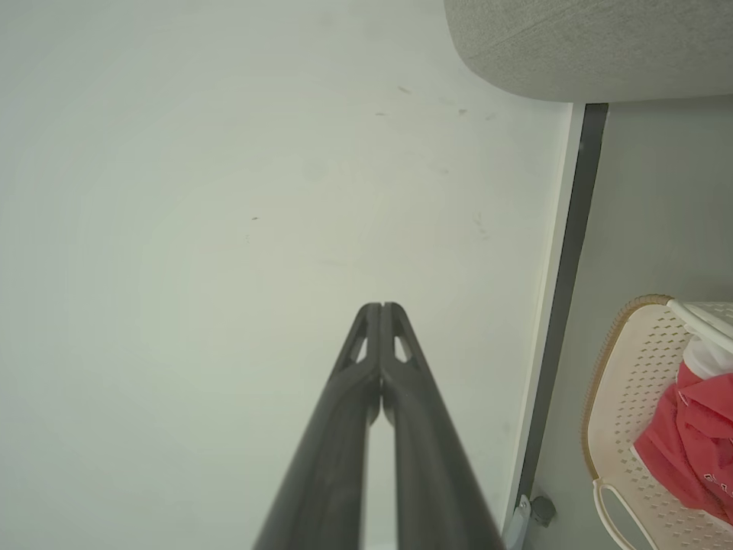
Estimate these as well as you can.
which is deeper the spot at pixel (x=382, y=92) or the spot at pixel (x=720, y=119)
Comparing the spot at pixel (x=382, y=92) with the spot at pixel (x=720, y=119), the object at greater depth is the spot at pixel (x=382, y=92).

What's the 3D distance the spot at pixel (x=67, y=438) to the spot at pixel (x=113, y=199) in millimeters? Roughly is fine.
The distance of the spot at pixel (x=67, y=438) from the spot at pixel (x=113, y=199) is about 535 mm.

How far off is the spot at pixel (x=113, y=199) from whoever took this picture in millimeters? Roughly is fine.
The distance between the lens and the spot at pixel (x=113, y=199) is 621 mm.

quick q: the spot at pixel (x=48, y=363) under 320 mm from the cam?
no

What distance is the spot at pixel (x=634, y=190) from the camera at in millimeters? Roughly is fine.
In camera coordinates, the spot at pixel (x=634, y=190) has a depth of 559 mm.

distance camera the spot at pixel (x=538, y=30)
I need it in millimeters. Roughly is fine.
The photo places the spot at pixel (x=538, y=30) at a depth of 261 mm.

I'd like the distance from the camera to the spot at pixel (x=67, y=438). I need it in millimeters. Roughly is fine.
The scene depth at the spot at pixel (x=67, y=438) is 783 mm.

